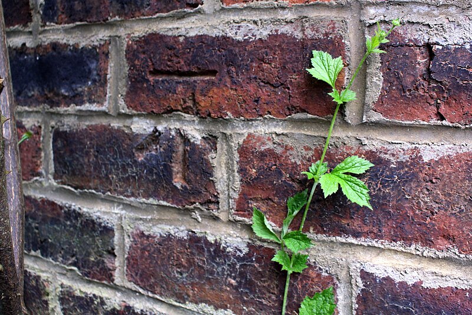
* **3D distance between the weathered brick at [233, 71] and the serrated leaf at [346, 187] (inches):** 5.5
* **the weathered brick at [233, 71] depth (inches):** 20.2
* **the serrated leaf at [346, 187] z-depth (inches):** 18.6
